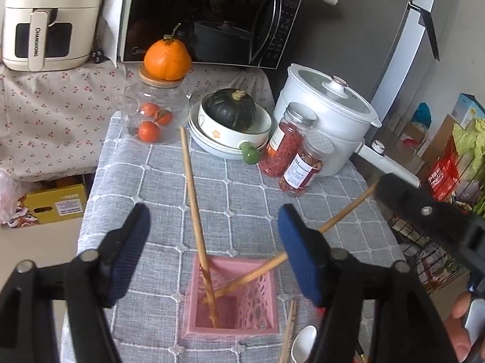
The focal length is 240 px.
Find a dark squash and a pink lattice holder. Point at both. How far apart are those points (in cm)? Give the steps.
Dark squash: pixel (230, 108), depth ≈ 43.3 cm
Pink lattice holder: pixel (247, 311), depth ≈ 20.8 cm
Offset across the image ≈ 24.9 cm
Depth offset = 43.3 − 20.8 = 22.5 cm
Distance = √(offset across the image² + depth offset²) = √(24.9² + 22.5²) = 33.6 cm
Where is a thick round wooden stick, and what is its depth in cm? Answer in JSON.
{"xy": [267, 266], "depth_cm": 19.4}
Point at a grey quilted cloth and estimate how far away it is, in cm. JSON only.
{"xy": [363, 233], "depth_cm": 38.9}
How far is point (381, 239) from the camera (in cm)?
38.1
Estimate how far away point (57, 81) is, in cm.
40.9
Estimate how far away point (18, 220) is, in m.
0.459
